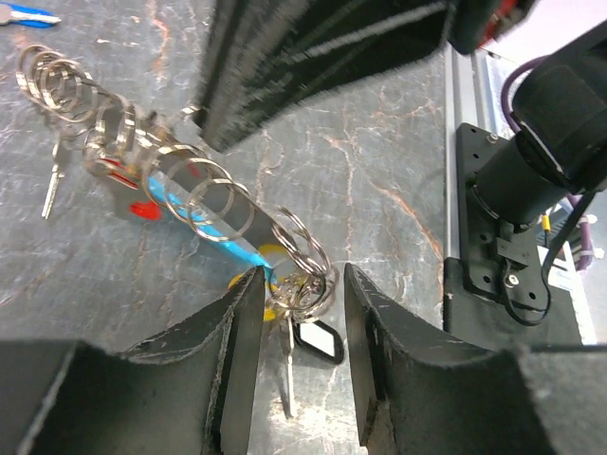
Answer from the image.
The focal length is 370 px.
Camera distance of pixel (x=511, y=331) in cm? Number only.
26.8
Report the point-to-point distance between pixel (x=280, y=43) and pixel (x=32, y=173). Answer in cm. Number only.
21.8
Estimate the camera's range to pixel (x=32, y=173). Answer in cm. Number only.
22.9
